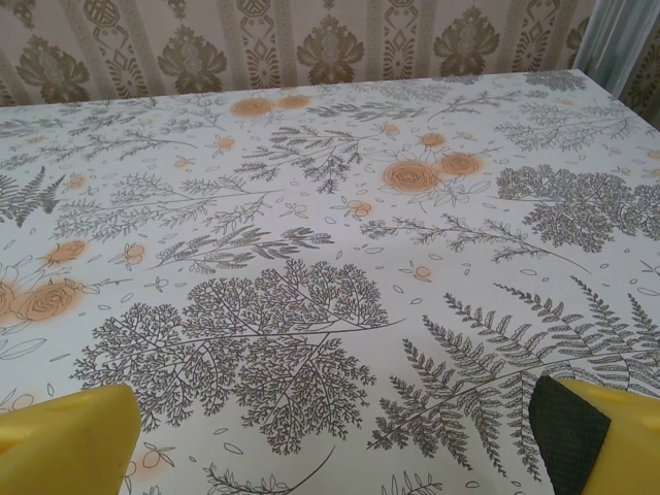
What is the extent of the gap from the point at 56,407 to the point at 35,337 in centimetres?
16.6

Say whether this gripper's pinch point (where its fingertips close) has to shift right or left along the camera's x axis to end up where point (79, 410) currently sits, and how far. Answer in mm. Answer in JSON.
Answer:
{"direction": "left", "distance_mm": 49}

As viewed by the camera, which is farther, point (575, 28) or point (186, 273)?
point (575, 28)

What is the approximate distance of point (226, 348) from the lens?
19.9cm

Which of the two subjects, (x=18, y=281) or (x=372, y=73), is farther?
(x=372, y=73)

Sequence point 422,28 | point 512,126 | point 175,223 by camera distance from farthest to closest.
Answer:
1. point 422,28
2. point 512,126
3. point 175,223

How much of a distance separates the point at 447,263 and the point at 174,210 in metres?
0.18

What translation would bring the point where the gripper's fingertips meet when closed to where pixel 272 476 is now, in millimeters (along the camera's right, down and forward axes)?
(-25, 55, 64)

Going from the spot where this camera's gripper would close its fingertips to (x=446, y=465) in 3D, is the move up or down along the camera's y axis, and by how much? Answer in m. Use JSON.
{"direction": "down", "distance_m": 0.050}

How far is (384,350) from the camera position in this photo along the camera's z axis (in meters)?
0.20

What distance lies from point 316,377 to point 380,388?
0.03m

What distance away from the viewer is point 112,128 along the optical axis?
1.199 feet

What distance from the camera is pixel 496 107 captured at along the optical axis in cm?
36.5

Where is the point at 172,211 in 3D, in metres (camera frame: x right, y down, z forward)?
(-0.110, -0.024, 0.277)

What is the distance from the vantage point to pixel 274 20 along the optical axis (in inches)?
15.12

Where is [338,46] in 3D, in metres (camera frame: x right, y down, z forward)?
(0.006, -0.202, 0.405)

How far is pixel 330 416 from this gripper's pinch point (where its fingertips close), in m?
0.09

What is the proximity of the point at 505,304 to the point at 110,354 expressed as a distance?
203mm

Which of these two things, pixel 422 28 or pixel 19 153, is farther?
pixel 422 28

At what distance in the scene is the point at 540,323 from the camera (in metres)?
0.20

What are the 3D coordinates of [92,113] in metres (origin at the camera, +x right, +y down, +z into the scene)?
(-0.234, -0.129, 0.387)

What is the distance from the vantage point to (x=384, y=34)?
400 millimetres

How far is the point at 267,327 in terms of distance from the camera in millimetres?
207

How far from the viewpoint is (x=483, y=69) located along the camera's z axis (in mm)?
430

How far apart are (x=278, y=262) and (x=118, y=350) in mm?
95

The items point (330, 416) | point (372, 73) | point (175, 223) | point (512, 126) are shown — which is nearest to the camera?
point (330, 416)

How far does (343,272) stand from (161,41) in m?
0.32
